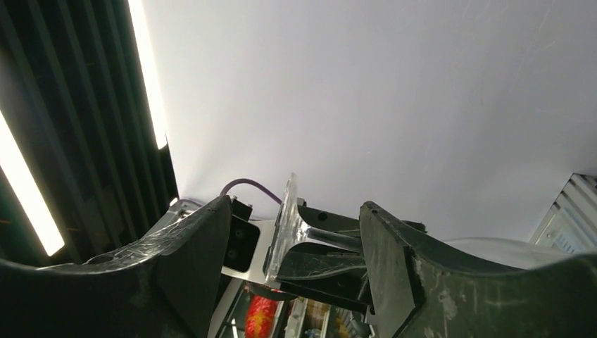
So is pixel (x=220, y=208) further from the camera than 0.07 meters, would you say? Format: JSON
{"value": true}

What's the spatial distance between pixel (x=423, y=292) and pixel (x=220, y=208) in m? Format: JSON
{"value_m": 0.09}

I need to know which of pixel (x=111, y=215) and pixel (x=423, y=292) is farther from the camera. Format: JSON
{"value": "pixel (x=111, y=215)"}

